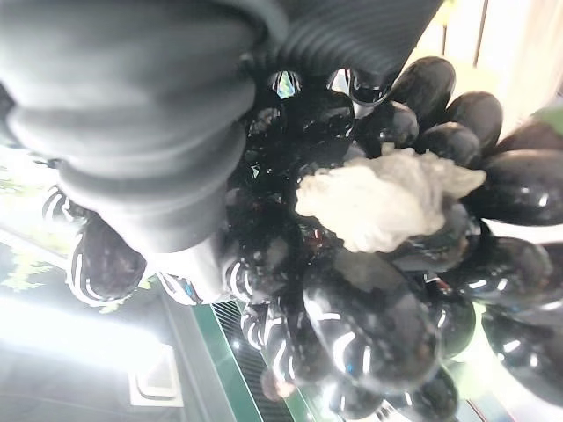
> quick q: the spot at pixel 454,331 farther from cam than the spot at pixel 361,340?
yep
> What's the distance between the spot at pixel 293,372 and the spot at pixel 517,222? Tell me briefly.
approx 0.074m
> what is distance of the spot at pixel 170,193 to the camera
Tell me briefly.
Roughly 0.060m.
